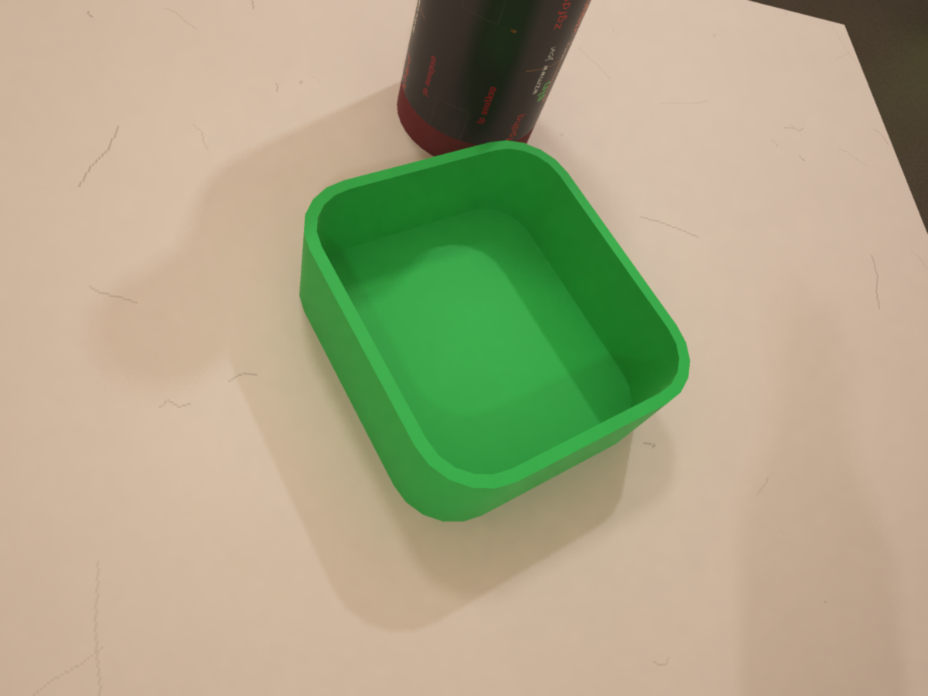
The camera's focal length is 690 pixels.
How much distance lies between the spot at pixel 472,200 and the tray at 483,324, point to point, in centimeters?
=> My estimate is 5.6 cm.
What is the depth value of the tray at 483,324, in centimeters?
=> It's roughly 26.9 cm from the lens.
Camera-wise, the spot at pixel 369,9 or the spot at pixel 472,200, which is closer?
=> The closer one is the spot at pixel 472,200.
